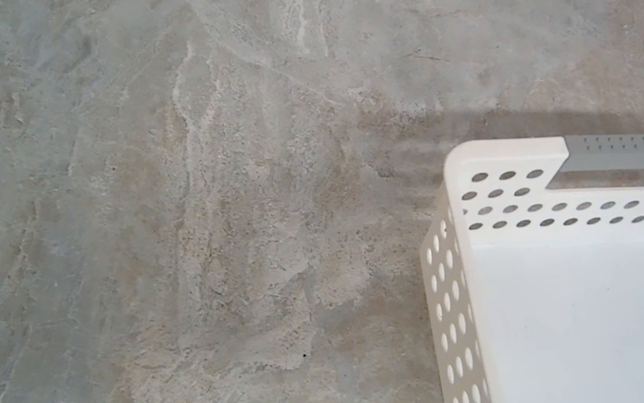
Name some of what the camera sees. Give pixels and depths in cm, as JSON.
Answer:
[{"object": "bin", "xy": [455, 197], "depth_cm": 22.9}]

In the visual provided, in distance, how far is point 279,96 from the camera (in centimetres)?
34.1

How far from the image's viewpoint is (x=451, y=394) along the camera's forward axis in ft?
0.824

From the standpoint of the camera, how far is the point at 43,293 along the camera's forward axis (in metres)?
0.278

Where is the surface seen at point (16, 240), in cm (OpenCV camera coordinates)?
(-16.2, 1.9, 29.0)

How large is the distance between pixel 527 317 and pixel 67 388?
9.38 inches

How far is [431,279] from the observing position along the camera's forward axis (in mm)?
275

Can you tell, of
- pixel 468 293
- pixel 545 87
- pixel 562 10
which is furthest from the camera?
pixel 562 10

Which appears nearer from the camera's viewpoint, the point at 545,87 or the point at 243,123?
the point at 243,123

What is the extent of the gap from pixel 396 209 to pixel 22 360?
0.676 feet

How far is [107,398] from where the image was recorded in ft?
0.848

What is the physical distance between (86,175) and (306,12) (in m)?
0.182

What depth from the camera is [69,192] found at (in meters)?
0.303

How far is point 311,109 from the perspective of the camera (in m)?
0.339

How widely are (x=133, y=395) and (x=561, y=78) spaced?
33.2 centimetres

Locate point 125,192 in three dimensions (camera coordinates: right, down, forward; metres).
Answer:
(-0.111, -0.005, 0.305)

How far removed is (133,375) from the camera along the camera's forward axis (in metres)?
0.264

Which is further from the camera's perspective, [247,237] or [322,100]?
[322,100]
